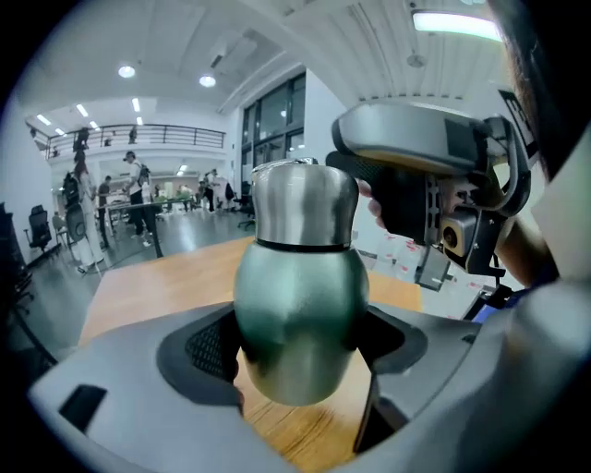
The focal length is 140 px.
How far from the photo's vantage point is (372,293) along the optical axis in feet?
0.966

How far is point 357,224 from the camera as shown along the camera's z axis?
185.4cm

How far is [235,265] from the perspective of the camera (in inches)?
15.44

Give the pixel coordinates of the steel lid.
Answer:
(305, 204)

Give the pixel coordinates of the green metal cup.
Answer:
[294, 278]
